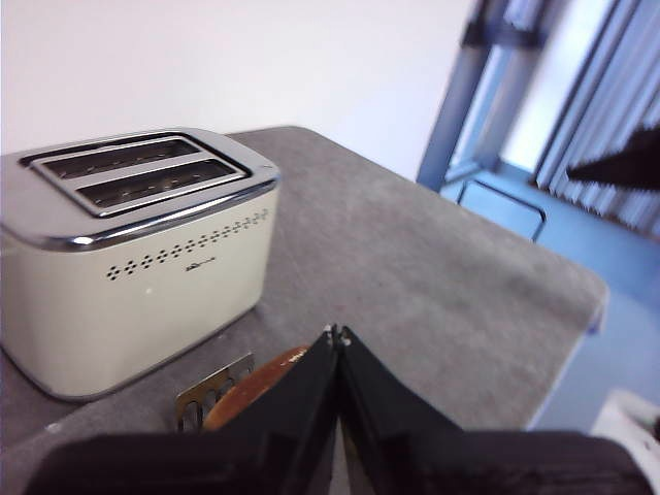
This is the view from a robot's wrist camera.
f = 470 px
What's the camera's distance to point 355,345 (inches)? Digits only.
4.5

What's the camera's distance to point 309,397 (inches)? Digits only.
3.6

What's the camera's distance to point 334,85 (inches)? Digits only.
49.5

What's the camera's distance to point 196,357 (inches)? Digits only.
19.1

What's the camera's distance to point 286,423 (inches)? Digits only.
3.2

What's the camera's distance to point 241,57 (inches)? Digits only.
38.8

